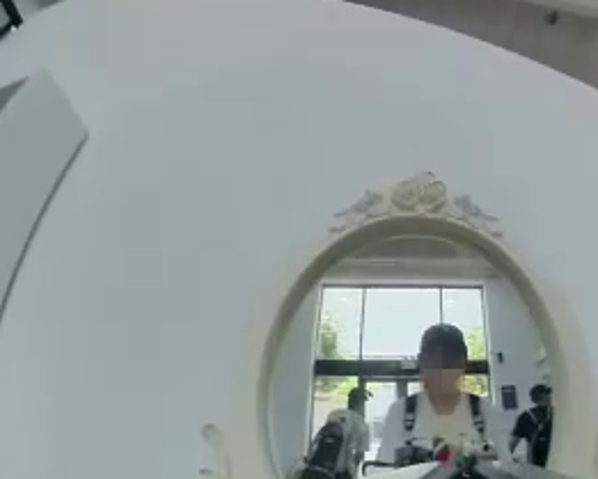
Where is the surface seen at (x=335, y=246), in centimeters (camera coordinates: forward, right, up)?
(59.3, 6.0, -1.1)

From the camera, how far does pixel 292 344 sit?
57.3cm

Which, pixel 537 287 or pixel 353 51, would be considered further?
pixel 353 51

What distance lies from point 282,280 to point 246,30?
102.8 centimetres

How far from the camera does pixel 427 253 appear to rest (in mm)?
596

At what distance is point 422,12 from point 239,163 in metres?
4.31

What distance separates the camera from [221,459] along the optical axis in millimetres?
457

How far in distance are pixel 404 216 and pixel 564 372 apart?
0.37 meters

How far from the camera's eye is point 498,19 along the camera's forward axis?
11.279 feet

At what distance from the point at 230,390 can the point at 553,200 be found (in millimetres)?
696

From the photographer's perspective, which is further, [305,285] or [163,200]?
[163,200]

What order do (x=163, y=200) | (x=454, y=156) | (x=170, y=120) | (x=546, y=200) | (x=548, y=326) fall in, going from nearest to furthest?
(x=548, y=326), (x=546, y=200), (x=454, y=156), (x=163, y=200), (x=170, y=120)

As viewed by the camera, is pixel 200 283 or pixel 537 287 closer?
pixel 537 287

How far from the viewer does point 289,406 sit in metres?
0.52

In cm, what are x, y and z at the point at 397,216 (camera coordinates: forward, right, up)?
(58.1, 16.4, 4.2)

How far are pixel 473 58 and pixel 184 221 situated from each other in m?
0.92

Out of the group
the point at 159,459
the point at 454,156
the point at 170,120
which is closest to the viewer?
the point at 159,459

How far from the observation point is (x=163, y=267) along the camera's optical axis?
2.282 ft

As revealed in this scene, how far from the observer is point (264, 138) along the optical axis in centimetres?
83.2

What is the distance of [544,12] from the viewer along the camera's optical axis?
10.136 ft

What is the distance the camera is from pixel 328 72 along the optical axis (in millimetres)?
956

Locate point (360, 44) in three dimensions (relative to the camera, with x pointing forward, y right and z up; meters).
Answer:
(1.031, 0.150, 0.608)

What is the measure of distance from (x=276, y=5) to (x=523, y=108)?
3.439 ft
